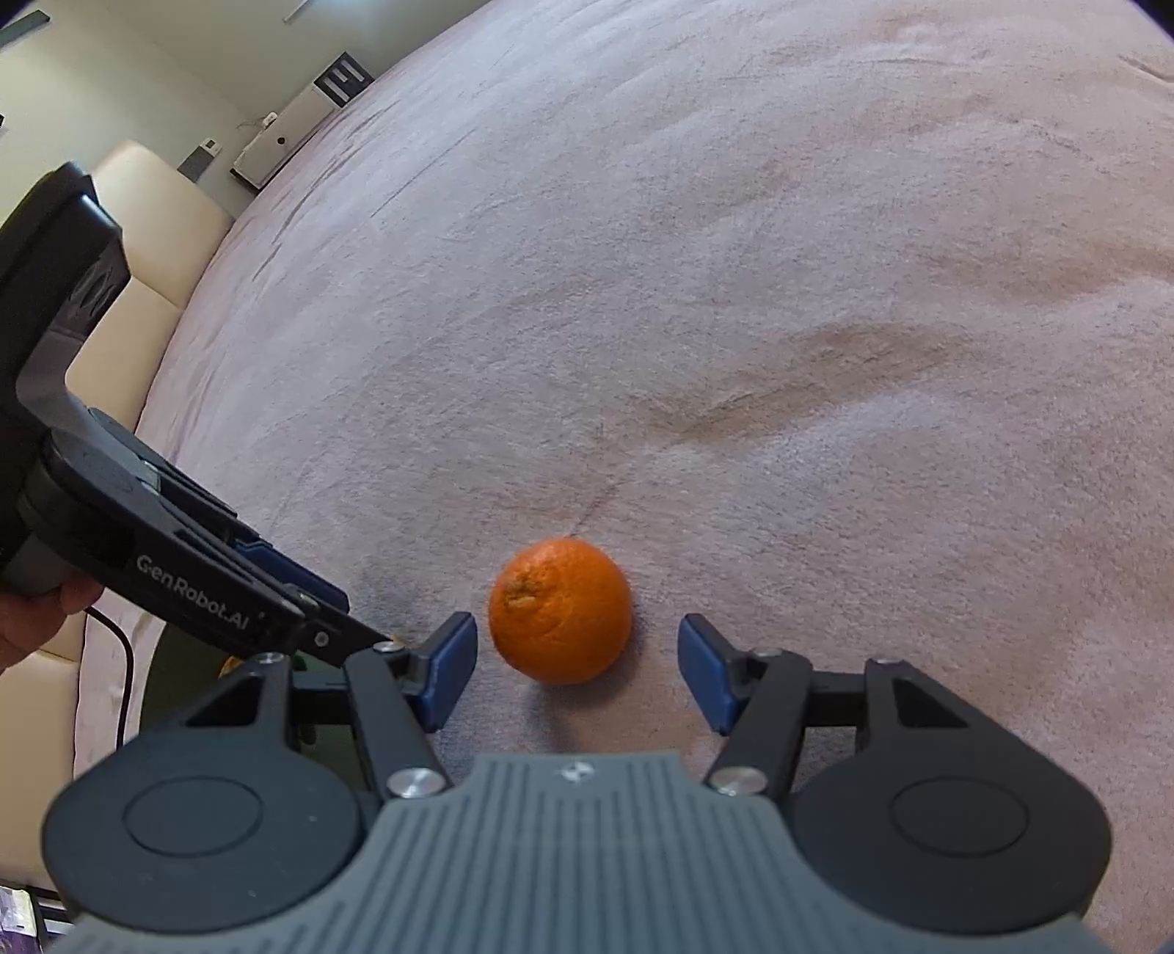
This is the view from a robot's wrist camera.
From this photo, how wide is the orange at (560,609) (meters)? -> Around 0.047 meters.
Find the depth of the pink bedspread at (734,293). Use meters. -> Around 0.208 meters.
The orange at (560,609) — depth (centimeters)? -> Around 16.2 centimeters.
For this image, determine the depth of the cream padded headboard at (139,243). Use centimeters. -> Around 100.3 centimeters.
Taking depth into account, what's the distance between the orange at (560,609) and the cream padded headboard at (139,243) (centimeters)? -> Around 161.4 centimeters.
